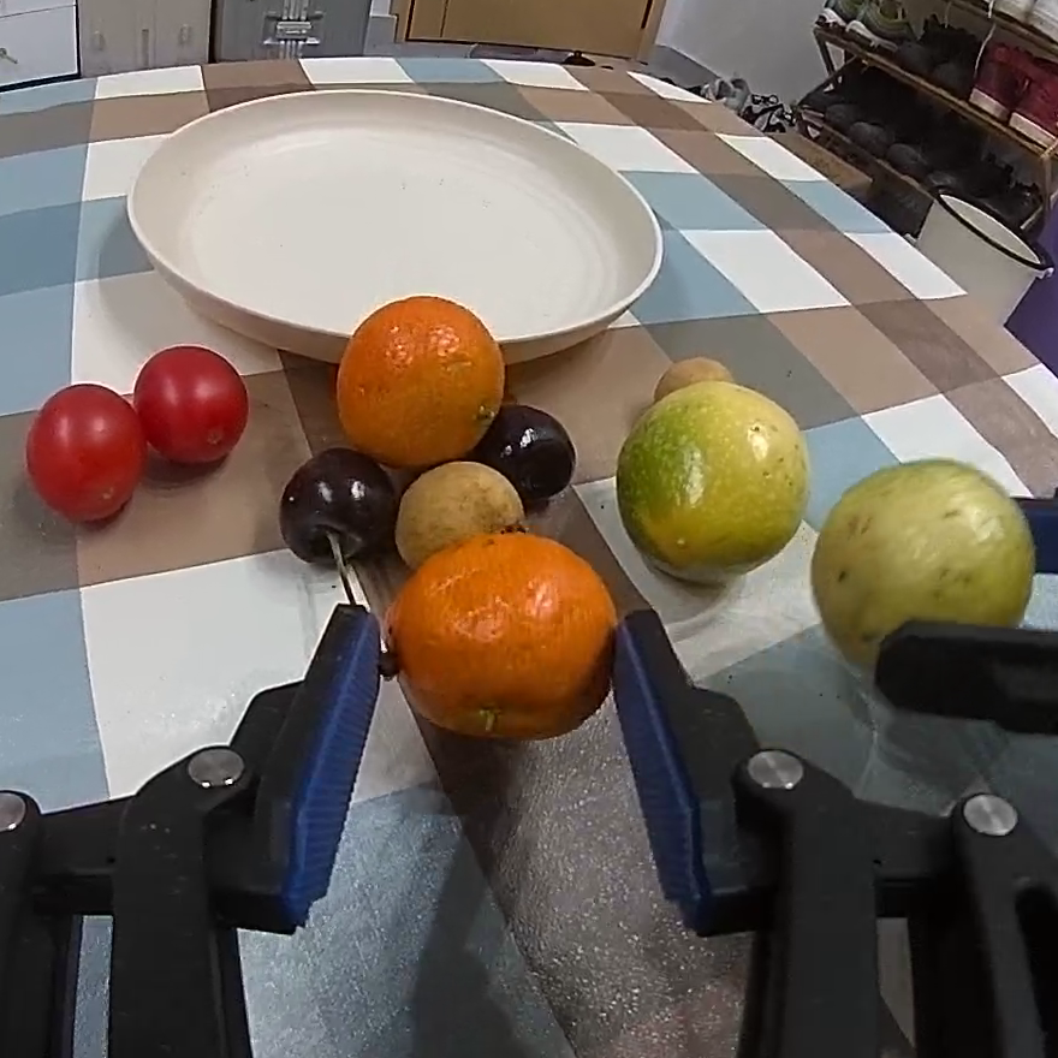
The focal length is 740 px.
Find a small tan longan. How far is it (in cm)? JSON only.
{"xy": [458, 512], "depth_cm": 19.9}
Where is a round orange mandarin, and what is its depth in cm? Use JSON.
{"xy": [504, 635], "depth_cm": 11.9}
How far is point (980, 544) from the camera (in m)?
0.124
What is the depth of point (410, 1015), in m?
0.131
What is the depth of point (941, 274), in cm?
49.8
